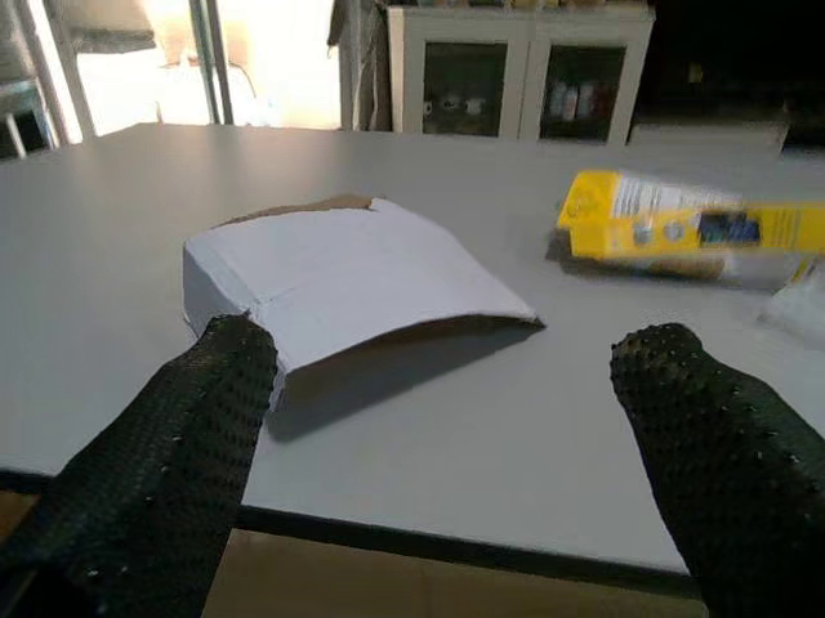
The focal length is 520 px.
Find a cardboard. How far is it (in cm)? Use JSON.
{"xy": [337, 273], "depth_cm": 25.3}
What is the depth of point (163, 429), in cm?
6.3
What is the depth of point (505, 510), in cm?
19.5
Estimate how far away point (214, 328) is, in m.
0.090
